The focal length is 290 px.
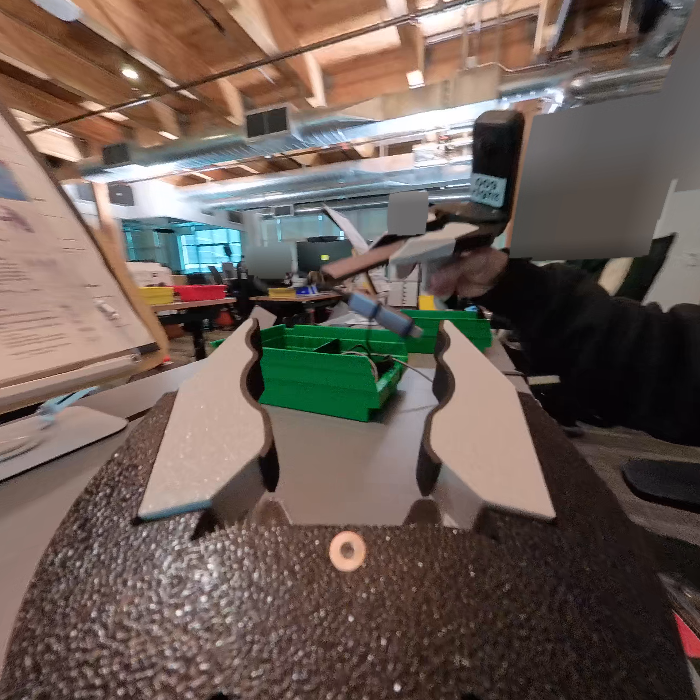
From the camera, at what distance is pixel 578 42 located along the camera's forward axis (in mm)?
2902

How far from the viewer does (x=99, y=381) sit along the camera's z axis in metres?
0.36

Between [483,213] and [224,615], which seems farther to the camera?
[483,213]

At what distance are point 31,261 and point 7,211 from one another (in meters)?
0.07

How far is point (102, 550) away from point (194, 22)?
15.411ft

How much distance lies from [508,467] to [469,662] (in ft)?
0.13

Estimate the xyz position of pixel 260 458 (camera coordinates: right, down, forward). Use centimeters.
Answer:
(-2.1, 2.6, 7.0)

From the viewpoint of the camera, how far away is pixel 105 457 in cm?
35.0

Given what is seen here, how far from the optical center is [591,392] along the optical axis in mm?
340

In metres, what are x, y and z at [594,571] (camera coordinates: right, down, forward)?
(0.042, 0.039, 0.051)

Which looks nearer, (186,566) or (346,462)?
(186,566)

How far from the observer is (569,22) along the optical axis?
2882 millimetres

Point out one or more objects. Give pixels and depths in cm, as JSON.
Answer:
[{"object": "bin", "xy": [322, 373], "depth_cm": 42.4}, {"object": "board", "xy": [57, 288], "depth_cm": 36.0}]

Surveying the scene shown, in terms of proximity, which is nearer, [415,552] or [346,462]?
[415,552]

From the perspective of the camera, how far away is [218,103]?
12.317 ft

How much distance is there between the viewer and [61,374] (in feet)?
1.03

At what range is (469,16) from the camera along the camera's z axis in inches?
115.64

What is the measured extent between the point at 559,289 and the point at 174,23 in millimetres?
4631
